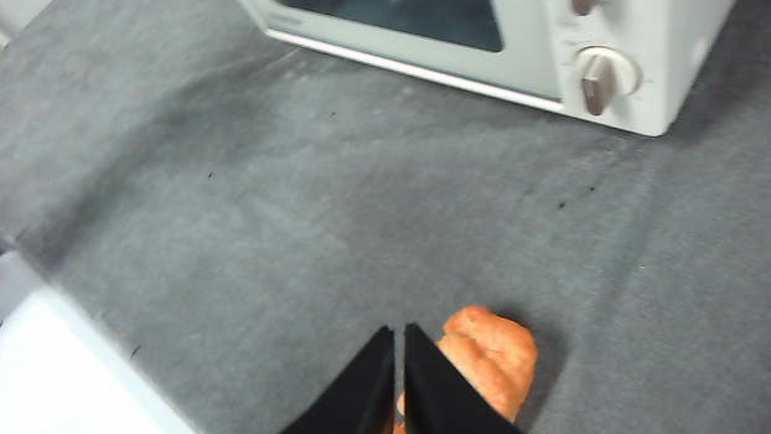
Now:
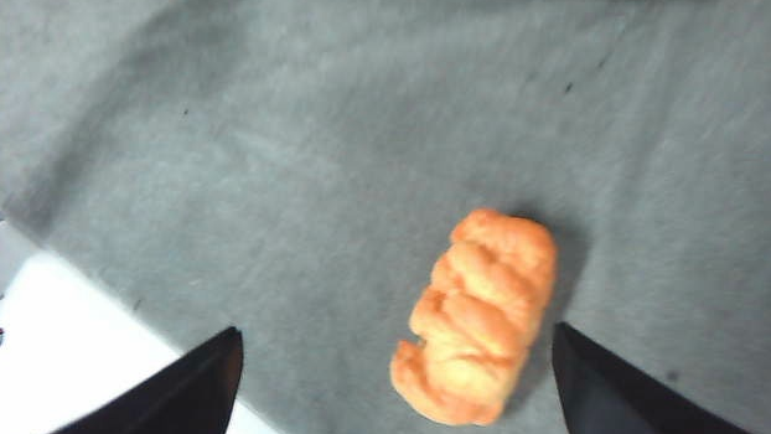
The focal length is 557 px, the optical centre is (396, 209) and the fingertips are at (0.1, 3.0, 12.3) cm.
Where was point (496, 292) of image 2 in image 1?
[480, 385]
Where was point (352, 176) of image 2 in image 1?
[358, 256]
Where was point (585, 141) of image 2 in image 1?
[572, 256]
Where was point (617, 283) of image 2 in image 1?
[588, 391]
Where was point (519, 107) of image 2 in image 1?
[516, 216]
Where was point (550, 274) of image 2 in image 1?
[530, 375]
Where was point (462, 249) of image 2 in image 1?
[454, 340]
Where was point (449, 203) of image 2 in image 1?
[444, 295]
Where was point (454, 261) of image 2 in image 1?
[445, 350]
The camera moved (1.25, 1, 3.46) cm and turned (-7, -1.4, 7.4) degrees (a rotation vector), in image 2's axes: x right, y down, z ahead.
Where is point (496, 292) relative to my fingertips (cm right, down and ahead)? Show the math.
Match in image 1: (480, 385)
Lens distortion: small
Without the rotation = (480, 385) rotated by (7, 1.4, -7.4) degrees = (508, 301)
Disparity in x = 508 - 496 = 12 px
Pixels from centre = 508 - 396 = 112 px
Depth = (focal length * move right - pixels from centre * move ahead) / disparity = (557 * 1.25 - 112 * 3.46) / 12 = (696.25 - 387.52) / 12 = 308.73 / 12 = 25.7 cm
Right of the camera = (x - centre x) * depth / focal length = (496 - 396) * 25.7 / 557 = 4.6 cm
Down from the camera = (y - centre y) * depth / focal length = (292 - 209) * 25.7 / 557 = 3.8 cm
From the fingertips = (right, down, depth) - fingertips = (4.6, 3.8, 25.7) - (0.1, 3.0, 12.3) = (4.5, 0.8, 13.4) cm
Would closing now pinch that exact spot? no
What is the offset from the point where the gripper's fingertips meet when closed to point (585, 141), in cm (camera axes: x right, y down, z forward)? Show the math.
Match in image 1: (572, 256)
Lens distortion: small
Without the rotation = (572, 256) rotated by (7, 1.4, -7.4) degrees = (587, 164)
Disparity in y = 164 - 141 = 23 px
Pixels from centre = 164 - 209 = -45 px
Depth = (focal length * move down - pixels from centre * move ahead) / disparity = (557 * 1 - (-45) * 3.46) / 23 = (557 - (-155.7)) / 23 = 712.7 / 23 = 31.0 cm
Right of the camera = (x - centre x) * depth / focal length = (585 - 396) * 31.0 / 557 = 10.5 cm
Down from the camera = (y - centre y) * depth / focal length = (141 - 209) * 31.0 / 557 = -3.8 cm
From the fingertips = (right, down, depth) - fingertips = (10.5, -3.8, 31.0) - (0.1, 3.0, 12.3) = (10.4, -6.8, 18.7) cm
Would closing now pinch that exact spot? no
